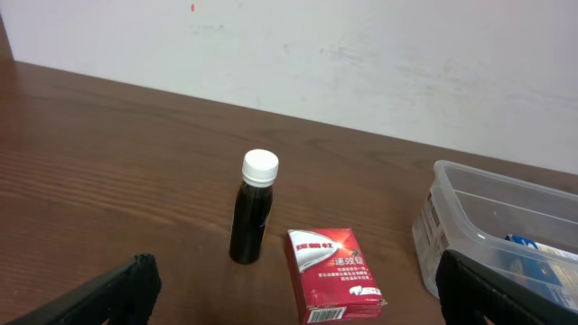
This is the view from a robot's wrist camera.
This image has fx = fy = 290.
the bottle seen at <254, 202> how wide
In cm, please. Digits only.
2.9

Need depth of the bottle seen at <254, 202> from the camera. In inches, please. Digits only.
9.8

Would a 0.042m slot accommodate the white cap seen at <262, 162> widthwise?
yep

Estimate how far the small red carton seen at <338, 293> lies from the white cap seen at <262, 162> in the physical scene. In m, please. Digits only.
0.127

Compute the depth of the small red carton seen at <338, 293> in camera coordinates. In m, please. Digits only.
0.244

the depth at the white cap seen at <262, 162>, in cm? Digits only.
23.9

